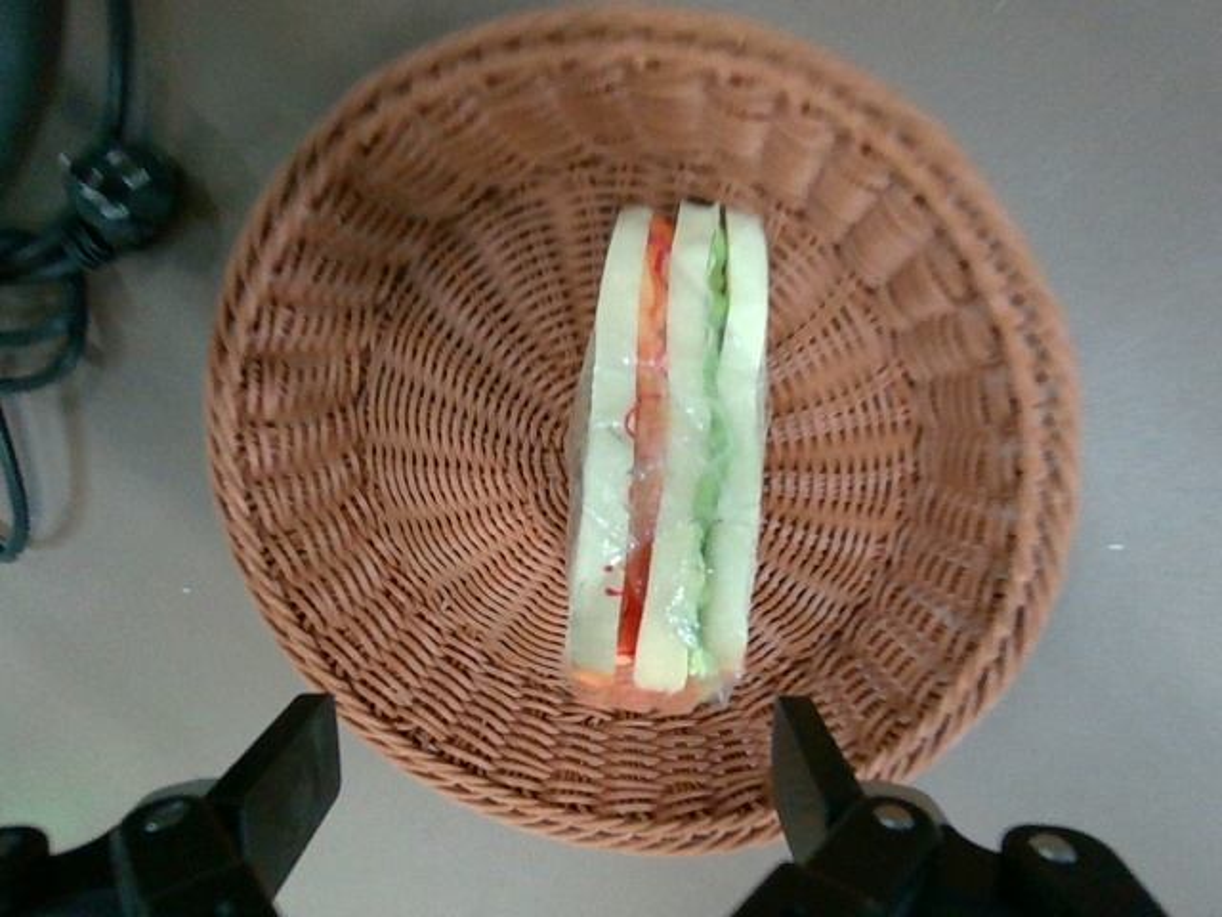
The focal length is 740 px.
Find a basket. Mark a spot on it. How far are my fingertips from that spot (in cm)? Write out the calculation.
Where the fingertips would meet: pixel (561, 705), depth ≈ 16.3 cm
Basket: pixel (382, 383), depth ≈ 29.5 cm
Ahead = object depth − fingertip depth = 29.5 − 16.3 = 13.2 cm
Right of the fingertips ≈ -8.1 cm
Down from the fingertips ≈ -8.6 cm
Total distance = √(ahead² + right² + down²) = √(13.2² + (-8.1)² + (-8.6)²) = 17.7 cm
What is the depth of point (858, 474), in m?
0.27
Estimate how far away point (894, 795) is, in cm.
11.1
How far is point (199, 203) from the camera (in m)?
0.30
